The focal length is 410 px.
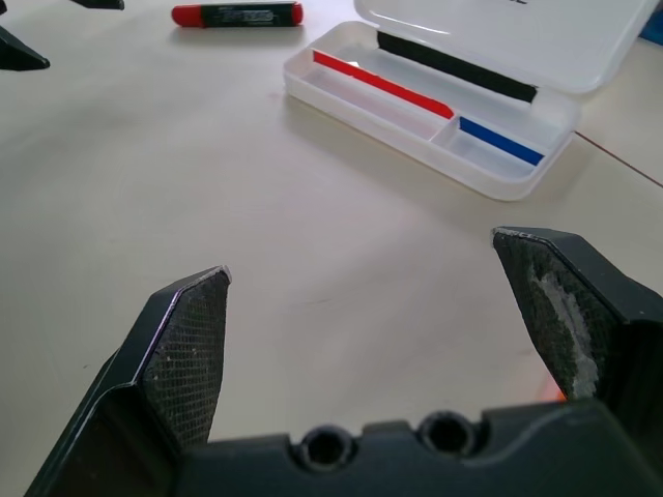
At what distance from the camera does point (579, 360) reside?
2.75 inches

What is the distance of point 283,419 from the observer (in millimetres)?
181

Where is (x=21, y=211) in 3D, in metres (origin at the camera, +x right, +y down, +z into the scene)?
(-0.189, -0.023, 0.251)

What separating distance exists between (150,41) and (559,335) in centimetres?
38.5

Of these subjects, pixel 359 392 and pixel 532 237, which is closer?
pixel 532 237

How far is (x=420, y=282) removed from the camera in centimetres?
21.5

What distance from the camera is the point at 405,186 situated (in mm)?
249

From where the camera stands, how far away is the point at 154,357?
65 millimetres

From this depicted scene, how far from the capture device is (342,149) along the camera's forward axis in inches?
10.49

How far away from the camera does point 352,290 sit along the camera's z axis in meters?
0.214

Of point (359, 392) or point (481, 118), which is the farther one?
point (481, 118)

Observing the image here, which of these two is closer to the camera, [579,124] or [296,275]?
[296,275]

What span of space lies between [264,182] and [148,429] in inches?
7.98

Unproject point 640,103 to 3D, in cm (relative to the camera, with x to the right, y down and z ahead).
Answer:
(22.1, -10.2, 28.5)

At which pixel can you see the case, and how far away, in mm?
(435,115), 278 mm

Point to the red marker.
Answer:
[237, 13]

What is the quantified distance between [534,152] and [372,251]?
126 millimetres

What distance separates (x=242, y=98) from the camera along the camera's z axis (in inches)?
11.73

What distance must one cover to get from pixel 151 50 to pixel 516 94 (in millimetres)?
290
